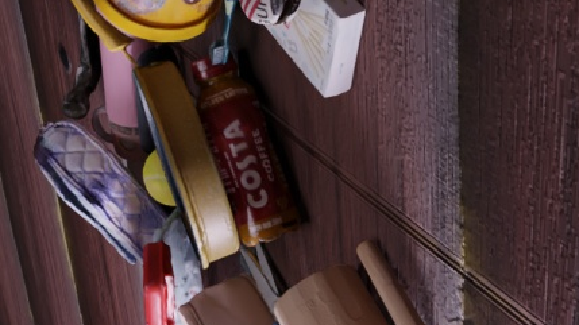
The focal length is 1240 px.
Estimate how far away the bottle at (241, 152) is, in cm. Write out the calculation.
Edges: (210, 59), (269, 241)
Real span across the line of sight: about 17.4 cm
Span in the image = sqrt((269 - 210)^2 + (241 - 59)^2) = 191 px
Distance from the camera = focal length * real span / span in the image = 1240 * 17.4 / 191 = 113.0 cm
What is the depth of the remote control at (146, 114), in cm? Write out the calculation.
Edges: (171, 47), (149, 148)
Real span across the line of sight: about 10.7 cm
Span in the image = sqrt((171 - 149)^2 + (148 - 47)^2) = 103 px
Distance from the camera = focal length * real span / span in the image = 1240 * 10.7 / 103 = 128.8 cm
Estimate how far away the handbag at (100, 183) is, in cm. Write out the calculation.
Edges: (42, 128), (155, 240)
Real span across the line of sight: about 17.8 cm
Span in the image = sqrt((155 - 42)^2 + (240 - 128)^2) = 159 px
Distance from the camera = focal length * real span / span in the image = 1240 * 17.8 / 159 = 138.8 cm
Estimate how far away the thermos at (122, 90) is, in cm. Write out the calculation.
Edges: (121, 47), (128, 160)
Real span across the line of sight: about 12.0 cm
Span in the image = sqrt((128 - 121)^2 + (160 - 47)^2) = 113 px
Distance from the camera = focal length * real span / span in the image = 1240 * 12.0 / 113 = 131.7 cm
